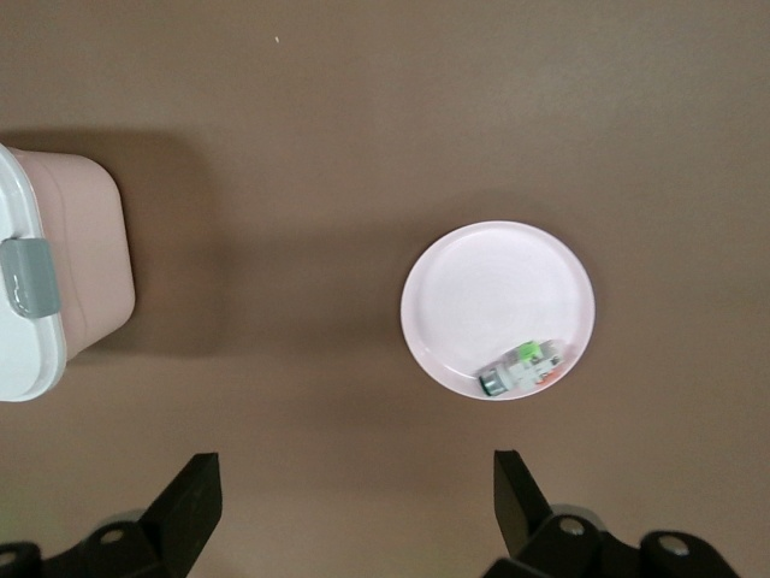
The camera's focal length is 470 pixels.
The breadth of the pink plate is about 18.7 centimetres.
Relative to the camera, the pink plate sits at a depth of 46.7 centimetres.
The box is at a depth of 38.4 centimetres.
The distance from the pink plate seen at (481, 289) to the box seen at (49, 302) is 38.5 centimetres.
